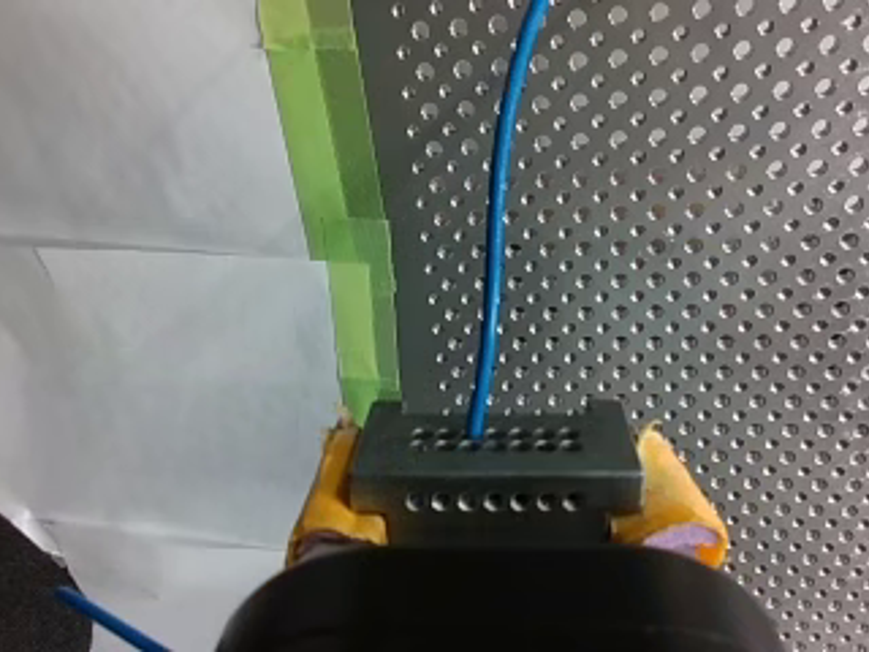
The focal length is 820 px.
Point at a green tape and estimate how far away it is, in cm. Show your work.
Pixel: (332, 215)
Opposite edges: (303, 212), (380, 198)
Apparent size = sqrt((380 - 303)^2 + (212 - 198)^2) = 78 px
Physical size: about 4.8 cm
Depth = focal length * physical size / apparent size = 820 * 4.8 / 78 = 50.5 cm
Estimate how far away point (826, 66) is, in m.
0.399
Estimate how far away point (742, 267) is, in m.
0.453
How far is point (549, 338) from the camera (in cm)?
49.4
